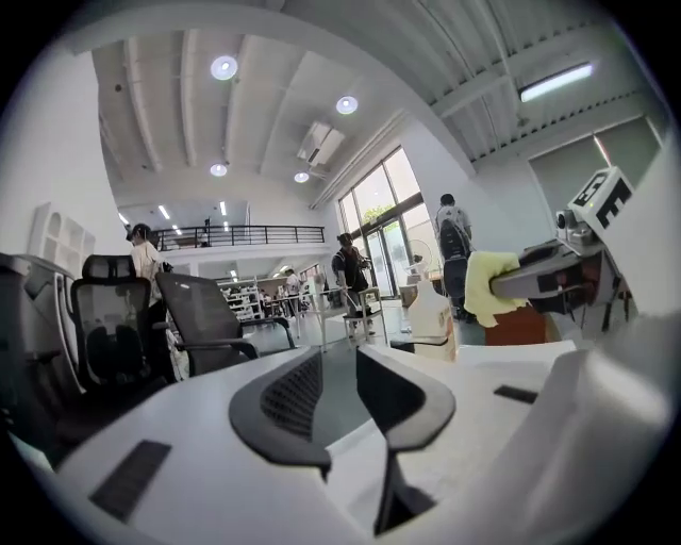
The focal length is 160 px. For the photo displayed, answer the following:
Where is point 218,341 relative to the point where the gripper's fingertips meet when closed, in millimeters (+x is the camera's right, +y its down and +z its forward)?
(-428, 203, 352)

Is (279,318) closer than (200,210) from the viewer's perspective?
Yes

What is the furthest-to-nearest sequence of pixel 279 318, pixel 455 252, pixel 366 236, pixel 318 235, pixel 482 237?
pixel 318 235 > pixel 366 236 > pixel 482 237 > pixel 455 252 > pixel 279 318

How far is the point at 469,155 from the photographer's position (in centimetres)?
214.7

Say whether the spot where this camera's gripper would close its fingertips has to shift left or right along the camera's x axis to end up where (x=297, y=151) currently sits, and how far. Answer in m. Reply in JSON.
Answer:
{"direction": "left", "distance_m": 1.440}

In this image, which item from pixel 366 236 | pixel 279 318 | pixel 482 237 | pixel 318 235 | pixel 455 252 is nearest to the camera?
pixel 279 318

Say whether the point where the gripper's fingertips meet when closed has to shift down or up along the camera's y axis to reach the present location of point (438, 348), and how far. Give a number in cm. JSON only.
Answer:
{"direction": "down", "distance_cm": 11.5}

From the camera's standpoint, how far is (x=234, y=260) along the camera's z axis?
194.36 inches

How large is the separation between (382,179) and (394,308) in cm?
399.9

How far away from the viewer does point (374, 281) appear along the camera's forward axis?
216.41 inches

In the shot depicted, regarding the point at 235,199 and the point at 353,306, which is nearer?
the point at 353,306

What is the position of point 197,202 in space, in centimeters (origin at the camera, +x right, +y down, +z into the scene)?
(-500.5, -235.2, 440.9)

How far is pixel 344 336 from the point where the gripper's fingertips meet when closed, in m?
2.443

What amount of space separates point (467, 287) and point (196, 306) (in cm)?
100.5

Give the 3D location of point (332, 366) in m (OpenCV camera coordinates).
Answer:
(-0.054, 0.992, 1.474)

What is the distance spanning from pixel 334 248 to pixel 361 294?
5015 millimetres

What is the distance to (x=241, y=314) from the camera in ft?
16.572

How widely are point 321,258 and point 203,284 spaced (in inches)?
251.18

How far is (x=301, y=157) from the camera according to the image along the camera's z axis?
459.4 centimetres

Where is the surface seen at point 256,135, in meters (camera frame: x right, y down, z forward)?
(-2.582, -4.256, 3.939)

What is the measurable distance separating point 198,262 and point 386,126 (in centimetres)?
691.2

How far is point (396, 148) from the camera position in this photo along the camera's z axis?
405.6 centimetres

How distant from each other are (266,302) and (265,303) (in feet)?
0.222

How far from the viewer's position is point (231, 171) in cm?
478.3

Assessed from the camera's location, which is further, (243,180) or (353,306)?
(243,180)

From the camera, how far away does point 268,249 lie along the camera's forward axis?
5.595 metres

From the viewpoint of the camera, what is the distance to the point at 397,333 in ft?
6.607
